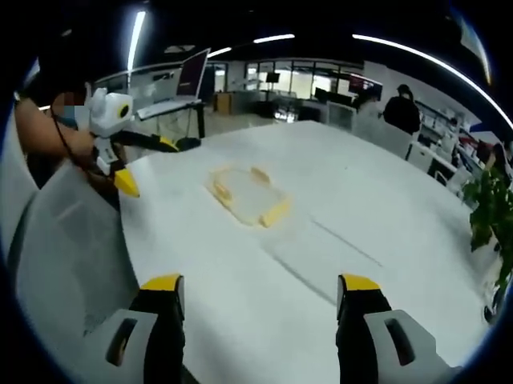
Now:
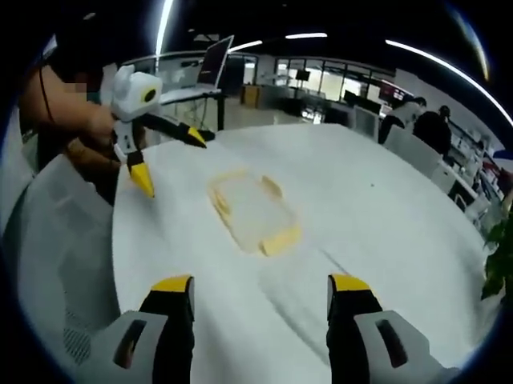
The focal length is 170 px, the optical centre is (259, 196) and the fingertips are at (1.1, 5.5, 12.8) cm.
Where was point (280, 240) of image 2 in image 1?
[274, 213]
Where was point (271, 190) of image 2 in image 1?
[260, 177]
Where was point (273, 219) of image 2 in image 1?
[266, 199]
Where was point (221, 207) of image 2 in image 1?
[220, 195]
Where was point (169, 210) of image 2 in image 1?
[172, 204]
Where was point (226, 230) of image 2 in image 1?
[227, 211]
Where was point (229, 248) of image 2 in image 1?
[231, 225]
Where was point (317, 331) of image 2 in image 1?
[322, 282]
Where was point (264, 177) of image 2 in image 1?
[253, 168]
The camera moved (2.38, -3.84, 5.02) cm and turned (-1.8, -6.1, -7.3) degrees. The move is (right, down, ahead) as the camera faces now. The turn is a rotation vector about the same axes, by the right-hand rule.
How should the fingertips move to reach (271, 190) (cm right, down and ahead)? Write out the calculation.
In image 1: (260, 177)
Lens distortion: small
Without the rotation = (260, 177) rotated by (1.8, 6.1, 7.3) degrees = (281, 173)
Shift in y = 173 − 190 = -17 px
Pixels from centre = 173 − 196 = -23 px
Depth = (focal length × move down − pixels from centre × move ahead) / shift = (170 × (-3.84) − (-23) × 5.02) / (-17) = (-652.8 − (-115.46)) / (-17) = -537.34 / (-17) = 31.6 cm
Right of the camera ≈ 2.3 cm
Down from the camera ≈ -1.3 cm
Offset = (right, down, depth) − fingertips = (2.3, -1.3, 31.6) − (1.1, 5.5, 12.8) = (1.2, -6.8, 18.8) cm
Would closing now pinch that exact spot? no
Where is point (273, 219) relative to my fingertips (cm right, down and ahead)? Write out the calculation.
In image 1: (266, 199)
Lens distortion: small
Without the rotation = (266, 199) rotated by (1.8, 6.1, 7.3) degrees = (284, 196)
Shift in y = 196 − 219 = -23 px
Pixels from centre = 196 − 196 = 0 px
Depth = (focal length × move down − pixels from centre × move ahead) / shift = (170 × (-3.84) − 0 × 5.02) / (-23) = (-652.8 − 0) / (-23) = -652.8 / (-23) = 28.4 cm
Right of the camera ≈ 2.5 cm
Down from the camera ≈ 3.8 cm
Offset = (right, down, depth) − fingertips = (2.5, 3.8, 28.4) − (1.1, 5.5, 12.8) = (1.4, -1.7, 15.6) cm
Would closing now pinch that exact spot? no
